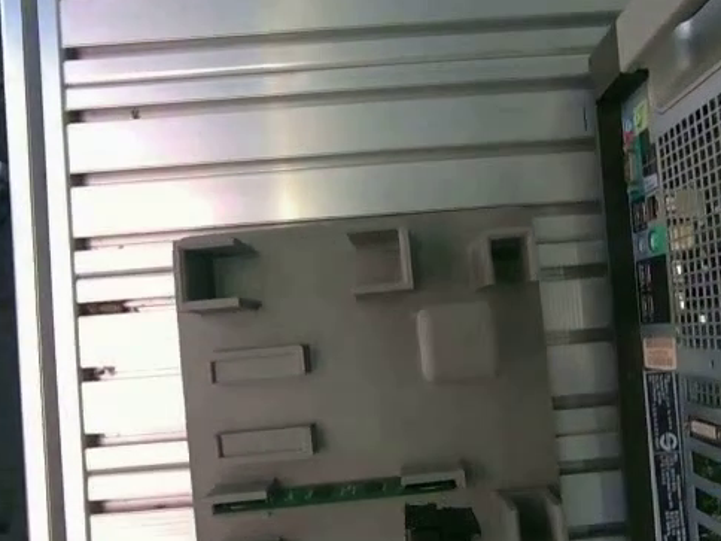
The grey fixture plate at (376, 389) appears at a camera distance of 34.6 centimetres.
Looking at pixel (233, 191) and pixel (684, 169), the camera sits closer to pixel (684, 169).
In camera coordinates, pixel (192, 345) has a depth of 35.4 centimetres.
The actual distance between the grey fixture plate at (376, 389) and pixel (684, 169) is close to 20.2 centimetres.
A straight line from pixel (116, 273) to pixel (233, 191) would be 8.7 centimetres long.
